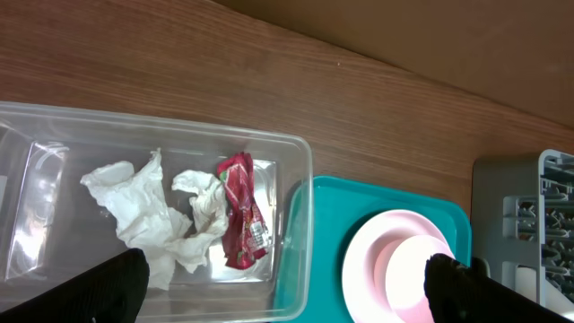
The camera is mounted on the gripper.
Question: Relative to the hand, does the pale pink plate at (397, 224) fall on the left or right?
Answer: Right

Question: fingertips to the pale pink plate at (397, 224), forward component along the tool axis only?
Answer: 10.8 inches

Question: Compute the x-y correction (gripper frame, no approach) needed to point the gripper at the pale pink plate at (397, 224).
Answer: Right 6.4 inches; down 7.8 inches

